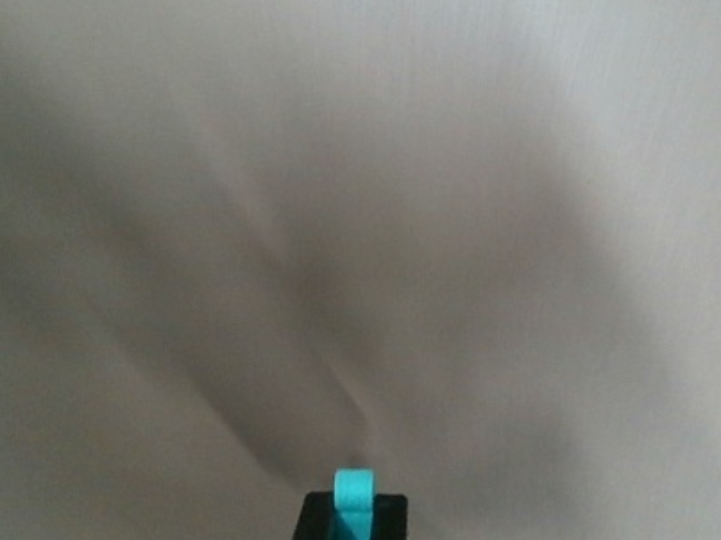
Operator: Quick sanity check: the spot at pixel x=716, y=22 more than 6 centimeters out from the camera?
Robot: yes
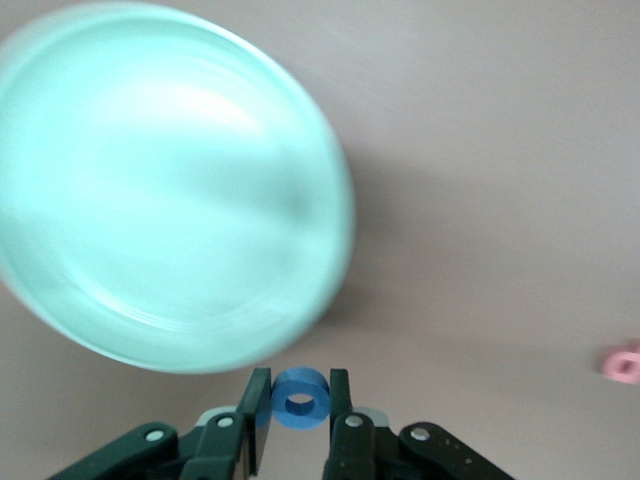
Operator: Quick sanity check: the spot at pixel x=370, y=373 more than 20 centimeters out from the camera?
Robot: yes
